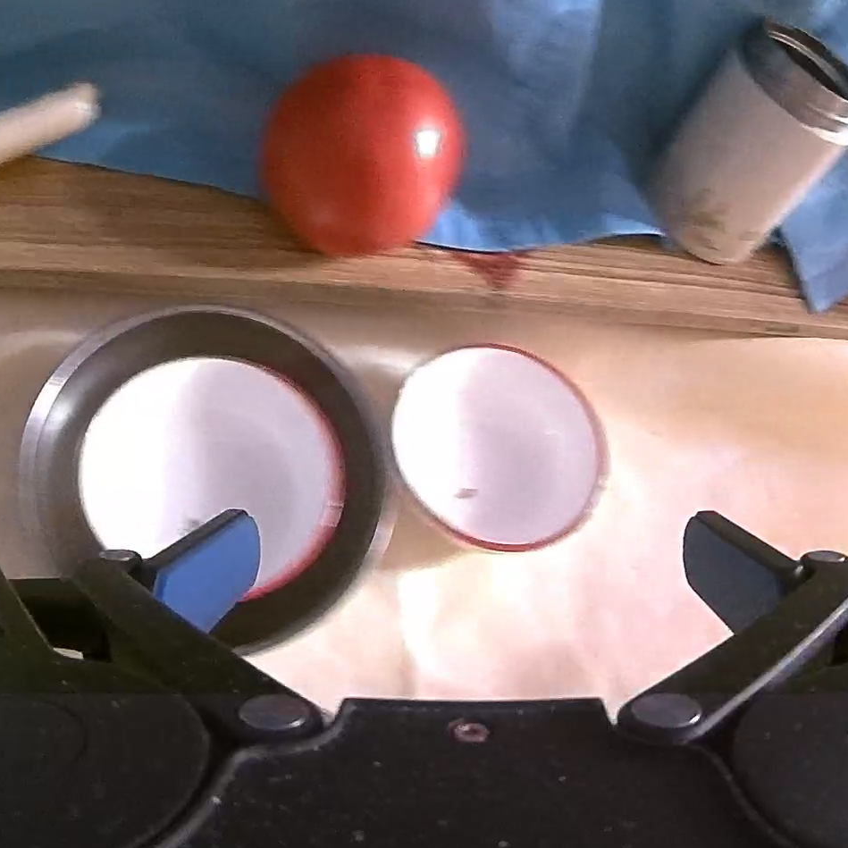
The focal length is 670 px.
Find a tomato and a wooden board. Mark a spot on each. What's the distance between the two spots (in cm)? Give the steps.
Tomato: at (362, 155), depth ≈ 20.4 cm
Wooden board: at (29, 224), depth ≈ 21.2 cm
Offset in the image plane ≈ 13.4 cm
Depth offset = 21.2 - 20.4 = 0.8 cm
Straight-line distance = √(offset in the image plane² + depth offset²) = √(13.4² + 0.8²) = 13.4 cm
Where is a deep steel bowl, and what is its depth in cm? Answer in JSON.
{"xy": [108, 357], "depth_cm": 21.3}
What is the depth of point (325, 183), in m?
0.208
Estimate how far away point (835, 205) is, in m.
0.328
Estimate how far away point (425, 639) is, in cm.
23.9
